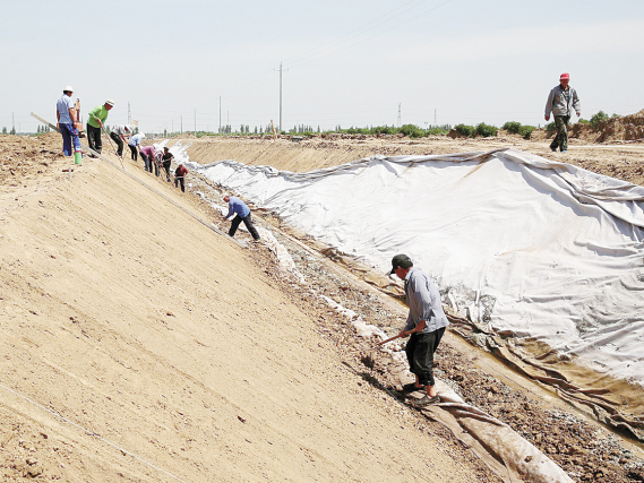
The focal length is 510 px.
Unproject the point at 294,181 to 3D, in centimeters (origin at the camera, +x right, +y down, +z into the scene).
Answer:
(-99, -218, 1839)

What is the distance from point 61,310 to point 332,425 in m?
2.57

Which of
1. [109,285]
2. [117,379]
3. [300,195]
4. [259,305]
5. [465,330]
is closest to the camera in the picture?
[117,379]

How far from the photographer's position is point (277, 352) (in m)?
5.66

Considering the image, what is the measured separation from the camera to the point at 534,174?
10.4 metres

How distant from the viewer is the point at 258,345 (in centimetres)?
556

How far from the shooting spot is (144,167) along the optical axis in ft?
53.6

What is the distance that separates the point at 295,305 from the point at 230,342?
296 centimetres

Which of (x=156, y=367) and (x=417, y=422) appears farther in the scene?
(x=417, y=422)

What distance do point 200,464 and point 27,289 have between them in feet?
6.72

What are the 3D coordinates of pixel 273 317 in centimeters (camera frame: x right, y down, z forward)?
(-65, 102, 679)

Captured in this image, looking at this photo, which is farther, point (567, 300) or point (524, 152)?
point (524, 152)

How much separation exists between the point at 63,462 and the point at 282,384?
2441 mm

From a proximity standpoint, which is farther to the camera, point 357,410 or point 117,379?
point 357,410

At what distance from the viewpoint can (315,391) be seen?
17.0ft

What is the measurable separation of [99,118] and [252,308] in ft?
24.3

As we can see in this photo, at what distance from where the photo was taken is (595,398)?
20.7 feet

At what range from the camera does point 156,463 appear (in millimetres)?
3109

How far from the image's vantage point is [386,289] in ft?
33.6

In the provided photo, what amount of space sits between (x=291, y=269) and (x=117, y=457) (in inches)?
301

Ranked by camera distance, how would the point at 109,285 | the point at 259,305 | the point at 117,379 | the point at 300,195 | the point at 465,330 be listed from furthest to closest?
1. the point at 300,195
2. the point at 465,330
3. the point at 259,305
4. the point at 109,285
5. the point at 117,379

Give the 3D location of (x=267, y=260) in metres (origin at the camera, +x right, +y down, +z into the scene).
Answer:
(-1.14, 0.40, 10.62)

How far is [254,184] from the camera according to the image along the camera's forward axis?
21.3m
